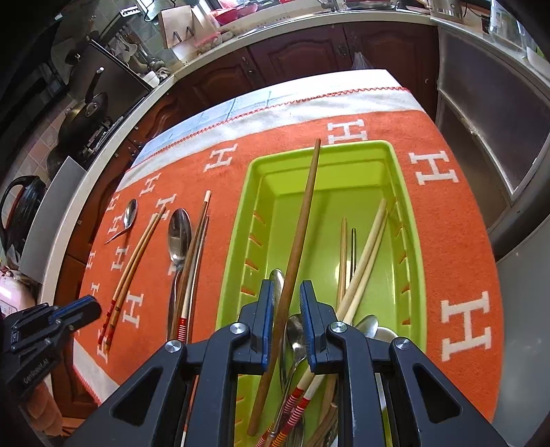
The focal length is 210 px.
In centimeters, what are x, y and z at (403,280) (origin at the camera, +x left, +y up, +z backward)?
(-7.6, -2.9, -11.8)

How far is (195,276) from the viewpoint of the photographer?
7.67 inches

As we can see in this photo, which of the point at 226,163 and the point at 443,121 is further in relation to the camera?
the point at 443,121

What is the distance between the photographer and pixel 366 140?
8.14 inches

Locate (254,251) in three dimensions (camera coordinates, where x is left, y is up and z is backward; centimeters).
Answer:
(2.2, -1.2, -16.0)

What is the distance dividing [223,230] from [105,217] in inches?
15.91

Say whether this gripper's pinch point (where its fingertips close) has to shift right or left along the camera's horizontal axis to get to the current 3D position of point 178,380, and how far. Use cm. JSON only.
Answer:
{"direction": "left", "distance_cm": 3.8}

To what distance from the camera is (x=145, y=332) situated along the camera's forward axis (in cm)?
18.9

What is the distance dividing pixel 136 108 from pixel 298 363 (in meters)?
0.88

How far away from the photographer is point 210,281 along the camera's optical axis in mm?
190

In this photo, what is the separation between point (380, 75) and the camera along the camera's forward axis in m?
0.28

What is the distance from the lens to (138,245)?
0.25 metres

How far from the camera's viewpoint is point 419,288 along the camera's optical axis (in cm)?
9.0

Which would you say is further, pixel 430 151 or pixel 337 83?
pixel 337 83

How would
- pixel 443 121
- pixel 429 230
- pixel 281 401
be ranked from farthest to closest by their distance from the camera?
pixel 443 121, pixel 429 230, pixel 281 401

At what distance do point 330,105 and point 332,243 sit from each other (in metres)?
0.22

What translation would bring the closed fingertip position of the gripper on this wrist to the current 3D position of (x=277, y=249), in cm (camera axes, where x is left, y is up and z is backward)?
(0.7, 2.5, -5.0)

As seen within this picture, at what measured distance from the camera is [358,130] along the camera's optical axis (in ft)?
0.71

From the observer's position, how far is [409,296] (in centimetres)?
10.3

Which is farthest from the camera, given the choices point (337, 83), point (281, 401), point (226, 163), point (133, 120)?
point (133, 120)

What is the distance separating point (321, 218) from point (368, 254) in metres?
0.06

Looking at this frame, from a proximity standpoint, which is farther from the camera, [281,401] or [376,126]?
[376,126]

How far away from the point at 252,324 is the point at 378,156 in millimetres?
151

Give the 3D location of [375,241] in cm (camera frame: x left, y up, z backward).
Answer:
(-6.8, -0.4, -14.7)

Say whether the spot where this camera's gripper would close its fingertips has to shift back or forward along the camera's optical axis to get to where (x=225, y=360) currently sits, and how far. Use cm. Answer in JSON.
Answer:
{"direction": "back", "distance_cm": 6.8}

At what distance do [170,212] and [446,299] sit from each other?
1.065 ft

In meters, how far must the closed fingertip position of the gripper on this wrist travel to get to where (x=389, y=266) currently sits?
0.08
